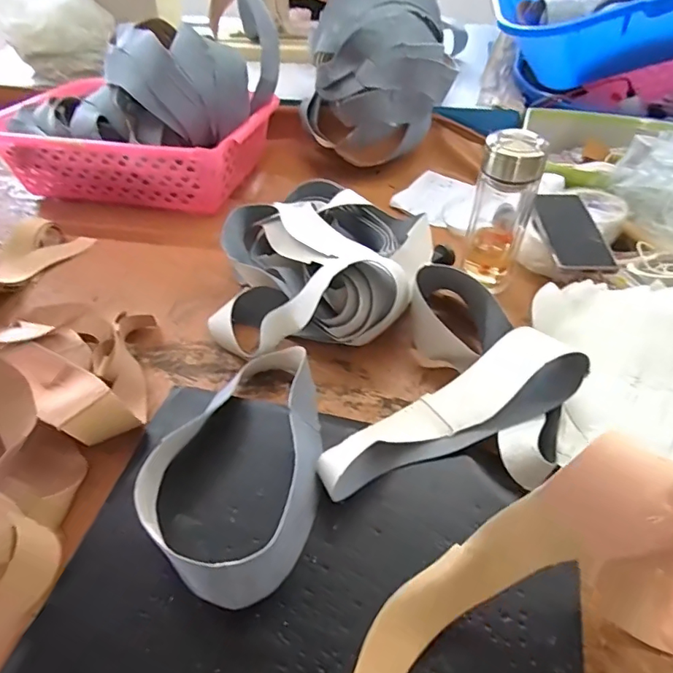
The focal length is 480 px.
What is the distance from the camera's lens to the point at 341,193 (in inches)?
26.69

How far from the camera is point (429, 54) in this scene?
82.4cm

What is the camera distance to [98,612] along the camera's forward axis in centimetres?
38.2

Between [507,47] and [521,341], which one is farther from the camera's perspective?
[507,47]

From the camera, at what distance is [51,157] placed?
0.739m

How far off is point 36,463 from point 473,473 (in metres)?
0.419

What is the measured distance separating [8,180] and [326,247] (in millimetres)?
696

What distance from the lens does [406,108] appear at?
81.6 centimetres

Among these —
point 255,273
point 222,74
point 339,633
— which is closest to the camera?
point 339,633

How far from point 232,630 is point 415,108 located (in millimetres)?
797

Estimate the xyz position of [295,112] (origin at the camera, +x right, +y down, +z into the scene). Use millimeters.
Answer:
(-76, -419, 905)

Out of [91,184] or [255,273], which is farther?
[91,184]

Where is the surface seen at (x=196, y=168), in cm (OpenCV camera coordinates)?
(-20.7, -24.8, 71.7)

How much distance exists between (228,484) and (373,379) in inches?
7.76

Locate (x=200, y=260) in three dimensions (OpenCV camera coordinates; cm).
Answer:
(-19.7, -11.0, 70.1)

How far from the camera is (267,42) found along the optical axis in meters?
0.795

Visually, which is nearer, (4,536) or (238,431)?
(4,536)

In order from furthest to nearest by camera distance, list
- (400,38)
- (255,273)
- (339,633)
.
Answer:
1. (400,38)
2. (255,273)
3. (339,633)

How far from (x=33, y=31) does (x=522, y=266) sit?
38.75 inches

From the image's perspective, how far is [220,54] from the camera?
27.55 inches

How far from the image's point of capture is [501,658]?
356mm

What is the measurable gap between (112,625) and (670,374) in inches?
22.88

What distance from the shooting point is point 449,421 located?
1.586ft
